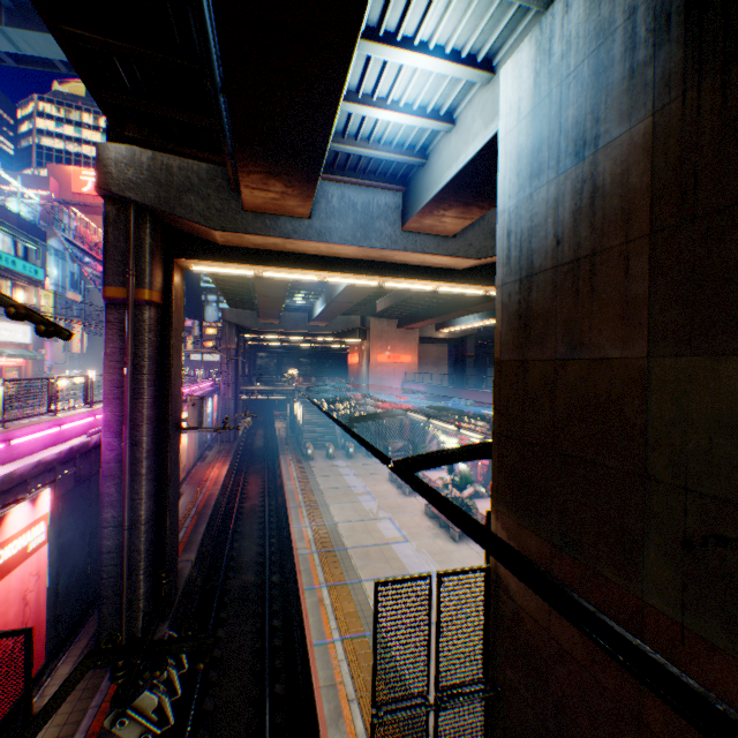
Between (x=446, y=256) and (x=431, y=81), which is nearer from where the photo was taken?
(x=431, y=81)

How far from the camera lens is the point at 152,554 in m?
12.1

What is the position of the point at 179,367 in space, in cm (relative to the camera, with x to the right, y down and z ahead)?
(-695, -6, 1352)

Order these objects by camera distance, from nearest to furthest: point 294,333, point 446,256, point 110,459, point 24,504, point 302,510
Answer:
point 24,504
point 110,459
point 446,256
point 302,510
point 294,333

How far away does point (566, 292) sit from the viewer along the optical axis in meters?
5.82

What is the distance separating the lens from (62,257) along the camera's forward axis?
33.5m

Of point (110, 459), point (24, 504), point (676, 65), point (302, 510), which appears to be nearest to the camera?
point (676, 65)

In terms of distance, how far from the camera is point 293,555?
18.3 meters

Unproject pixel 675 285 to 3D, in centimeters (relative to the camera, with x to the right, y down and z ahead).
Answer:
(355, -97, 427)

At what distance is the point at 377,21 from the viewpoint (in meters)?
7.11

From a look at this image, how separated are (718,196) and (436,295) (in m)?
28.9

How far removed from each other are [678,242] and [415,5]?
6.40 metres

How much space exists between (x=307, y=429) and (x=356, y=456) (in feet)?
26.2

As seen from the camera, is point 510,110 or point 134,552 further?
point 134,552

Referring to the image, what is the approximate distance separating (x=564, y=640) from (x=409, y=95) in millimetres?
11558

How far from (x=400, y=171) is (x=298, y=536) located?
57.2 feet

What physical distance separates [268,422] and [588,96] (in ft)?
210

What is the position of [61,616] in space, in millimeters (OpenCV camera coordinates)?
(-9278, 7468, 11141)

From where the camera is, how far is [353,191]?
12.9m

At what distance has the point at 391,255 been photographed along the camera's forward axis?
13773 mm

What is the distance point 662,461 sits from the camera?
4367 millimetres

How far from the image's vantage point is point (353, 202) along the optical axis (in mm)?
12859

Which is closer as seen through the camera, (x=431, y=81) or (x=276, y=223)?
(x=431, y=81)
